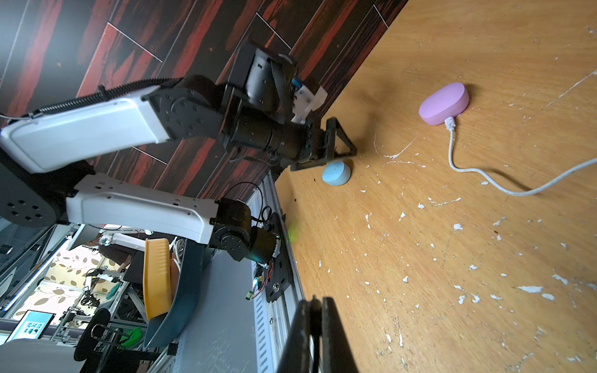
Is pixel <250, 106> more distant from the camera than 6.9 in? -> yes
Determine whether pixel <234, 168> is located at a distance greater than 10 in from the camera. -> yes
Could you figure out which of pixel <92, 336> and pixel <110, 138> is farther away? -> pixel <92, 336>
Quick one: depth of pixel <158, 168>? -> 26.4 in
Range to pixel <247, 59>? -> 10.2 in
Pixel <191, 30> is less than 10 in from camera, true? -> no
